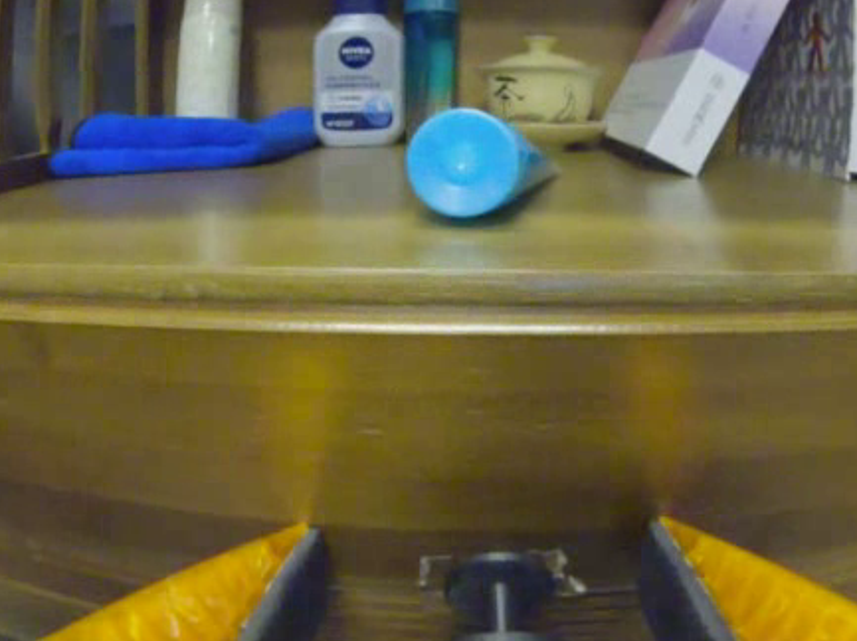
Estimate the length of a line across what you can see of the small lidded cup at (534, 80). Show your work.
Actual span ≈ 7.1 cm
Edges: (481, 80), (596, 80)
Span in the image = 596 − 481 = 115 px
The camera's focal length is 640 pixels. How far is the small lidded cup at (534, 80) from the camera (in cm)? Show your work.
Distance from the camera = focal length × actual span / span in the image = 640 × 7.1 / 115 = 39.5 cm
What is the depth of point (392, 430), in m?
0.125
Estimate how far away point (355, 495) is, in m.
0.130
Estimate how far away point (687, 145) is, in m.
0.285
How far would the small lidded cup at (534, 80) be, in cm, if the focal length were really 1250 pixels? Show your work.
Distance from the camera = focal length × actual span / span in the image = 1250 × 7.1 / 115 = 77.2 cm
